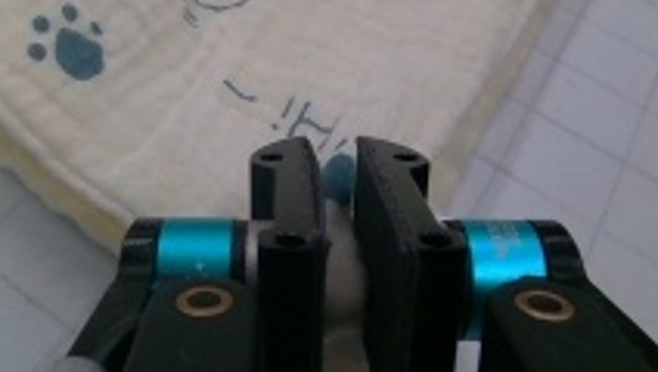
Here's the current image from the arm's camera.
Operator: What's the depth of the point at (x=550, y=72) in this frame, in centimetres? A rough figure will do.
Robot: 17 cm
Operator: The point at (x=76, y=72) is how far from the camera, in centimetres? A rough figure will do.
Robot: 13 cm
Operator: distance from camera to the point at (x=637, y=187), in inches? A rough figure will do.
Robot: 6 in
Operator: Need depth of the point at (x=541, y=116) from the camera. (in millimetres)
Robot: 162 mm
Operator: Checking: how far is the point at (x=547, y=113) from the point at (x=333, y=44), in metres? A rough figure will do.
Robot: 0.05 m
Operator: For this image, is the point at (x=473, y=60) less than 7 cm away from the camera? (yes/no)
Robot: no
